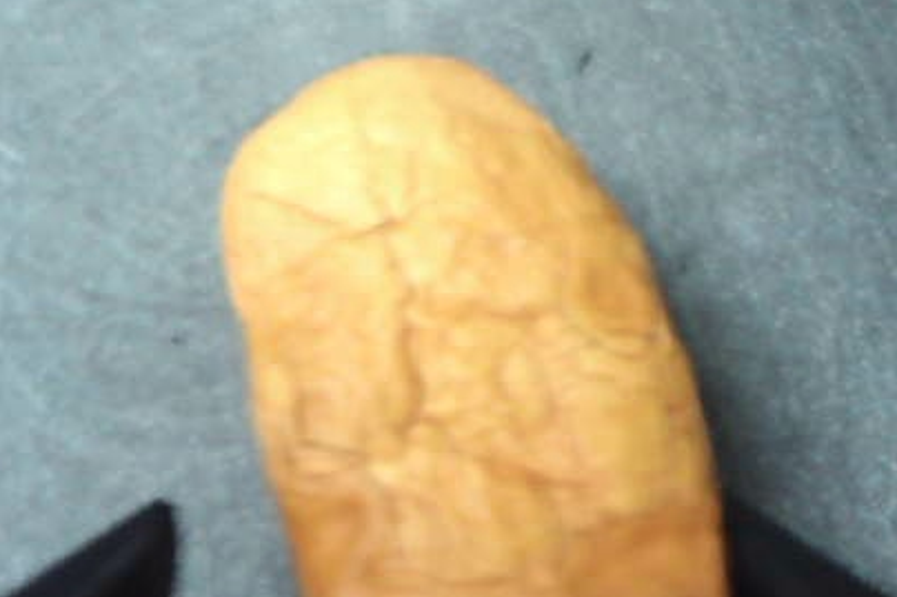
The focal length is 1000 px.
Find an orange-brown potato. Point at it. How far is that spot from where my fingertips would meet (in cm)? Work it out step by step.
Where the fingertips would meet: pixel (445, 529), depth ≈ 12.3 cm
Orange-brown potato: pixel (476, 427), depth ≈ 10.5 cm
Ahead = object depth - fingertip depth = 10.5 - 12.3 = -1.8 cm
Right of the fingertips ≈ 0.3 cm
Down from the fingertips ≈ -1.5 cm
Distance = sqrt(ahead^2 + right^2 + down^2) = sqrt((-1.8)^2 + 0.3^2 + (-1.5)^2) = 2.4 cm
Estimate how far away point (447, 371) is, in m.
0.106
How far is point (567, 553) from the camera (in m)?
0.102
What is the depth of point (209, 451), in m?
0.154
